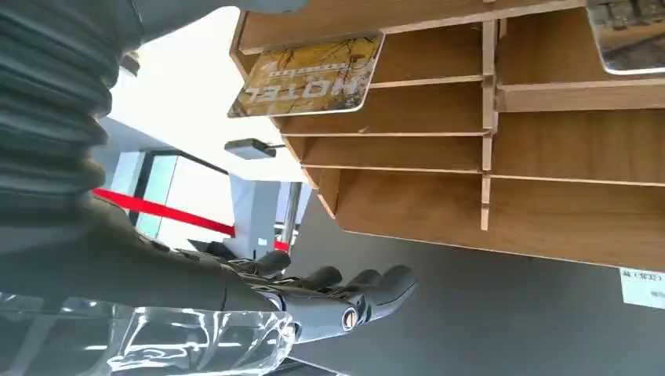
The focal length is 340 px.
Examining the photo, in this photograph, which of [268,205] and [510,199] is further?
[268,205]

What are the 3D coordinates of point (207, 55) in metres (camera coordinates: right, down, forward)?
(-0.113, -0.122, 0.304)

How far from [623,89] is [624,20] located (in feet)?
0.175

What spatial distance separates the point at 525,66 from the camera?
0.123 m

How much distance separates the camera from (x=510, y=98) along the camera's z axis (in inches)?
5.76

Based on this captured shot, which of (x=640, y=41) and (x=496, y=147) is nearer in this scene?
(x=640, y=41)

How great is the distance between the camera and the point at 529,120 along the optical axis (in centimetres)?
16.2

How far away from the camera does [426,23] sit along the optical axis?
114 millimetres

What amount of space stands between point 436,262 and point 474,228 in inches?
3.27

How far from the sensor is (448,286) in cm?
26.8

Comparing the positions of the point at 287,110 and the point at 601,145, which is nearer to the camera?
the point at 287,110

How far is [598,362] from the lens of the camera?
217 mm

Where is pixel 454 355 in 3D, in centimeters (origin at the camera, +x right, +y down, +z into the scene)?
(8.8, 11.9, 24.4)

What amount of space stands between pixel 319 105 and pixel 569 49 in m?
0.092

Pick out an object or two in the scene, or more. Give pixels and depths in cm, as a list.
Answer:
- yellow-brown card printed HOTEL (310, 74): 12.4 cm

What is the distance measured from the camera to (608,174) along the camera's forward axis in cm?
14.3

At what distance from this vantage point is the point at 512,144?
0.531ft

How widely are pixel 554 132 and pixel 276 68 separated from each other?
129 millimetres
